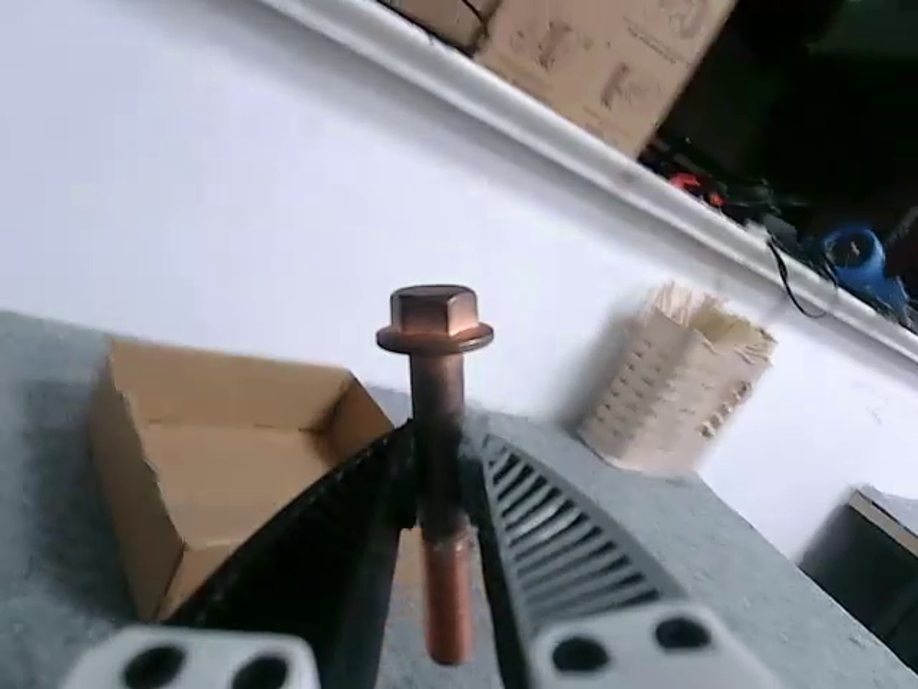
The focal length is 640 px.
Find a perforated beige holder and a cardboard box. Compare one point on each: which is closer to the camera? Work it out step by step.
Perforated beige holder: pixel (693, 362), depth ~ 62.5 cm
Cardboard box: pixel (610, 63), depth ~ 54.7 cm
Depths: 54.7 < 62.5
Closer: cardboard box
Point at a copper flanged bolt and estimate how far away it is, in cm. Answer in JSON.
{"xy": [435, 326], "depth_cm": 11.4}
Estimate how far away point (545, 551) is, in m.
0.092
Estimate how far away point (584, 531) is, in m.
0.095
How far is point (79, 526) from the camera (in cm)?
27.8
